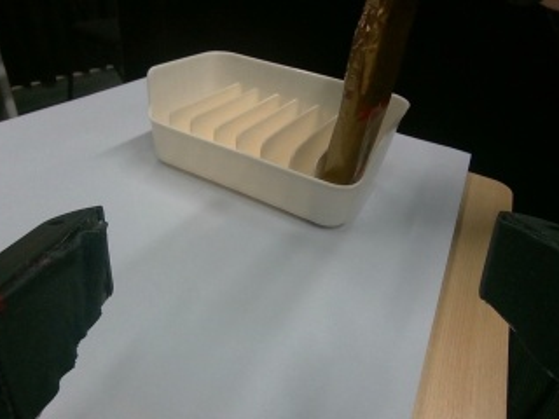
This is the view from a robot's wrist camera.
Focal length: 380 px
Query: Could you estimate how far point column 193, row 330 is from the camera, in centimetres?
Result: 23.9 centimetres
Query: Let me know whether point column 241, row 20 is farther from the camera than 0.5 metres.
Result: yes
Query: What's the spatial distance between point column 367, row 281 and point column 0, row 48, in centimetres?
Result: 243.9 centimetres
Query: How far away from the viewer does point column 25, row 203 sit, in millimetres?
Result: 316 millimetres
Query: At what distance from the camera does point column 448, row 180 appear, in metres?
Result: 0.447 metres
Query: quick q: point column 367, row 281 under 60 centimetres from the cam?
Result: yes
